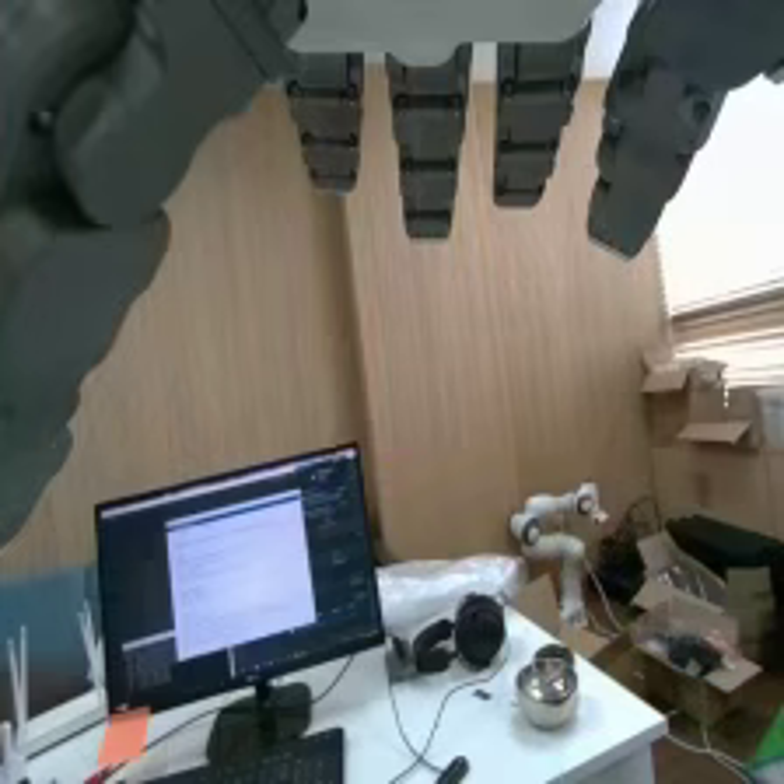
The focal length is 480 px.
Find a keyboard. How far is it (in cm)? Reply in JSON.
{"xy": [316, 757], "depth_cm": 83.1}
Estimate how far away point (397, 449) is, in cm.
258.3
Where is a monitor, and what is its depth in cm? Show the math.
Location: (257, 575)
Edges: (102, 598), (372, 561)
Apparent size = √((372 - 102)² + (598 - 561)²) = 273 px
Physical size ≈ 53.2 cm
Distance = focal length · physical size / apparent size = 480 · 53.2 / 273 = 93.5 cm
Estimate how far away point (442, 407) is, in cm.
267.2
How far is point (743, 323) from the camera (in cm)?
285.5
